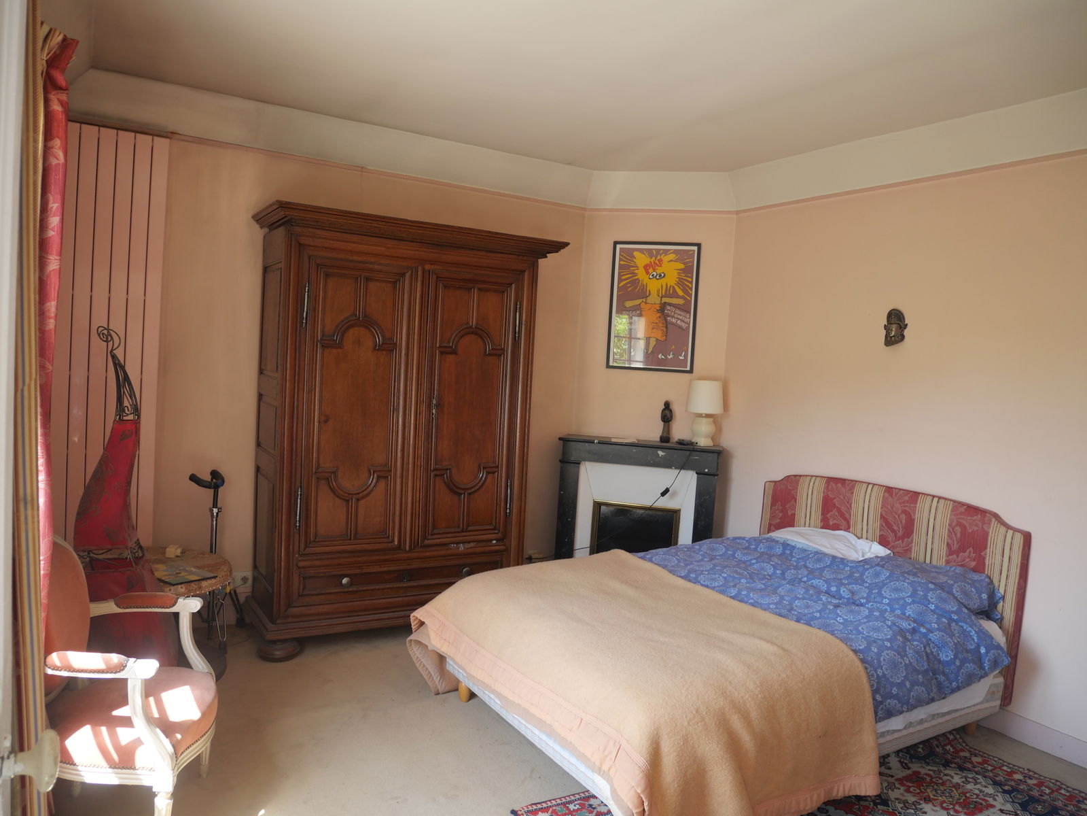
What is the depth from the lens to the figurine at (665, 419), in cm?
474.3
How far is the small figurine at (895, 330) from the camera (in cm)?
378.5
